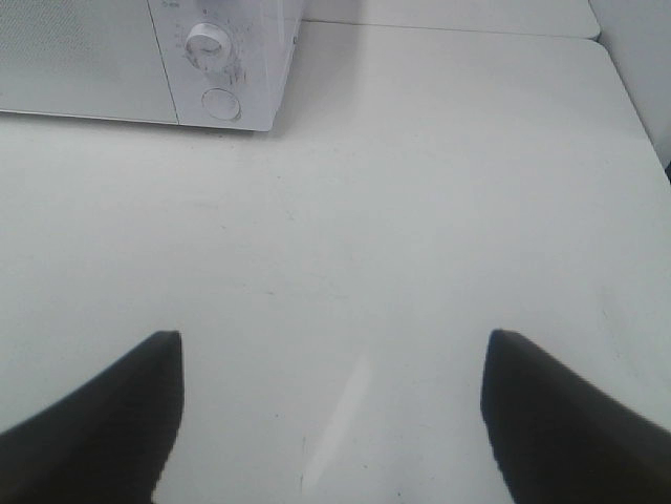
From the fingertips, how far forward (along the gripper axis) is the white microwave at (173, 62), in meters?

0.392 m

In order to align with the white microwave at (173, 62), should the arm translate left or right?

left

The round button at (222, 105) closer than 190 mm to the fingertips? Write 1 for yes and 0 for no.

0

